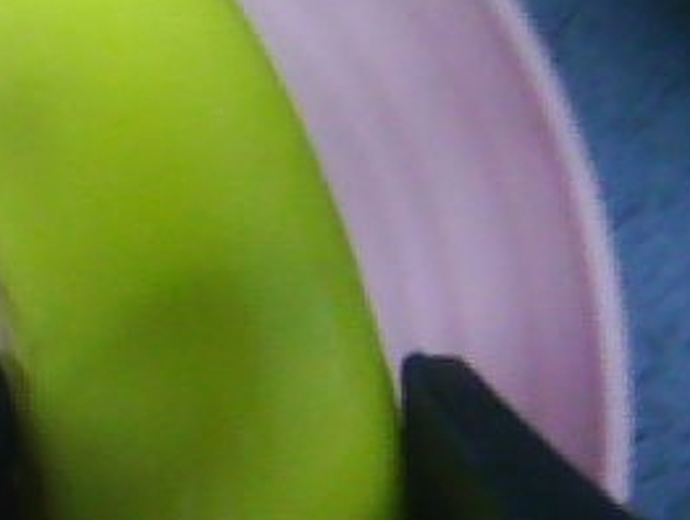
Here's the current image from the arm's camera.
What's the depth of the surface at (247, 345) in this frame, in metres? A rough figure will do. 0.10
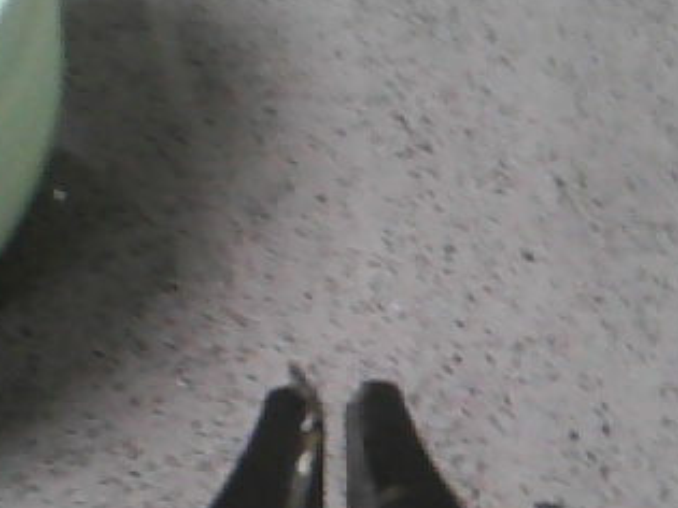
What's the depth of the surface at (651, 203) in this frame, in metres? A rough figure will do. 0.28
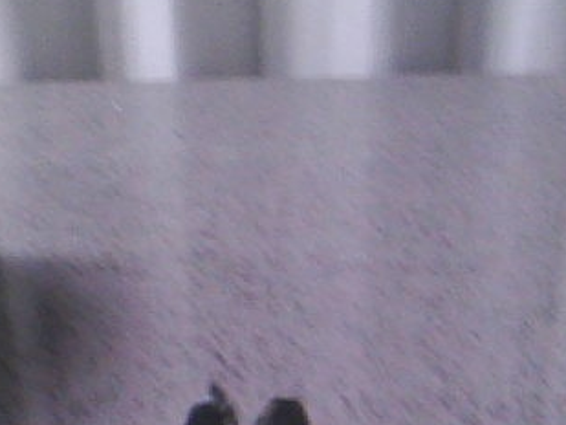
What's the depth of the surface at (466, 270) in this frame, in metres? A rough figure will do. 0.37
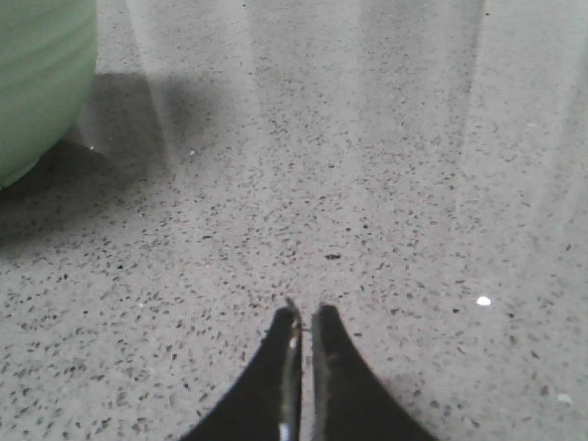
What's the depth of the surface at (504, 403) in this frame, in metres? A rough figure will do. 0.14
